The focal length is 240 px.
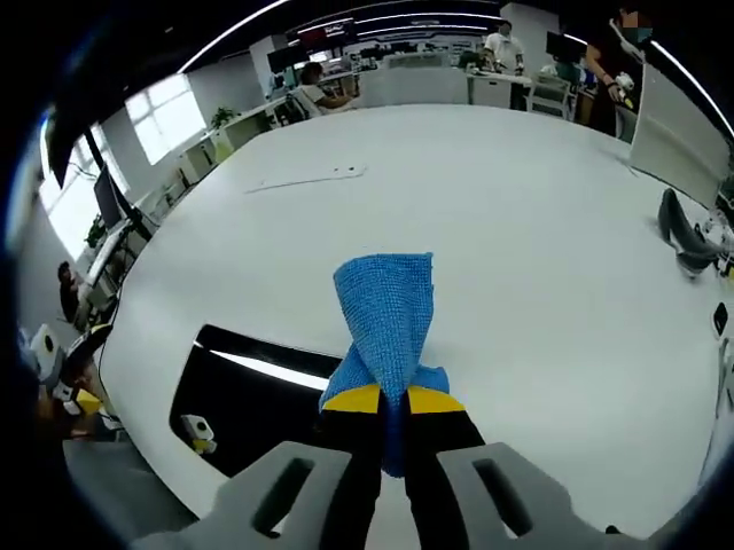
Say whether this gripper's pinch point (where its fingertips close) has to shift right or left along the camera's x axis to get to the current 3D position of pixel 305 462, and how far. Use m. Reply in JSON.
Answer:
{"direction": "left", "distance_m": 0.032}

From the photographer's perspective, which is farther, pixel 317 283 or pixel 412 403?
pixel 317 283

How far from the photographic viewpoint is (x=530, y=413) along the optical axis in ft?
0.499

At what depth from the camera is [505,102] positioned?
1.735 m

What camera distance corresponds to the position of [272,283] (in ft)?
0.923

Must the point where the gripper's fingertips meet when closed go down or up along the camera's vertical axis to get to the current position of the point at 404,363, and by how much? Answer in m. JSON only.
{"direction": "up", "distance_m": 0.018}

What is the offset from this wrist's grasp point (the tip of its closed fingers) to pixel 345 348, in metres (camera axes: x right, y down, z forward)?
(-0.043, 0.010, 0.089)

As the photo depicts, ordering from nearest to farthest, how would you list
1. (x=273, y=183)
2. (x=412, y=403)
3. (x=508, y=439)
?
(x=412, y=403), (x=508, y=439), (x=273, y=183)

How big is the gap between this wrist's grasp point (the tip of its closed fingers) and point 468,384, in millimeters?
89

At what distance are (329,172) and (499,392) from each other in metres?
0.450

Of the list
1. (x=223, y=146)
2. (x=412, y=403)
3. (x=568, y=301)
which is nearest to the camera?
(x=412, y=403)

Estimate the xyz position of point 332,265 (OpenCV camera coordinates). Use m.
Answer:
(-0.056, -0.016, 0.283)

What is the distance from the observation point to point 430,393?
0.303 feet

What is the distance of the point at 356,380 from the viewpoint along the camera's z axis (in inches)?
4.32

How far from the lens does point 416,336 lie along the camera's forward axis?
117 millimetres

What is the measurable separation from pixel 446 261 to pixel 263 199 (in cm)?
36.9

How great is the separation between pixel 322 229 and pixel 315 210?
55 mm

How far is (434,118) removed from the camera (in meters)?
0.578

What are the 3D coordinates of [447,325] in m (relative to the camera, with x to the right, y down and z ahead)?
(0.063, 0.044, 0.215)

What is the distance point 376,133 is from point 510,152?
0.331 m

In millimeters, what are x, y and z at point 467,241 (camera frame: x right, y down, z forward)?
(105, -45, 273)

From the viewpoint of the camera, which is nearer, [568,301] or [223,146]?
[568,301]

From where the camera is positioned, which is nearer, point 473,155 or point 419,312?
point 419,312

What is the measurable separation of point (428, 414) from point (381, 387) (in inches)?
1.00

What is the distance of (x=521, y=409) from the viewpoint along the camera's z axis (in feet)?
0.513

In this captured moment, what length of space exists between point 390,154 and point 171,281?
50.2 centimetres

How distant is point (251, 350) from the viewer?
0.739ft
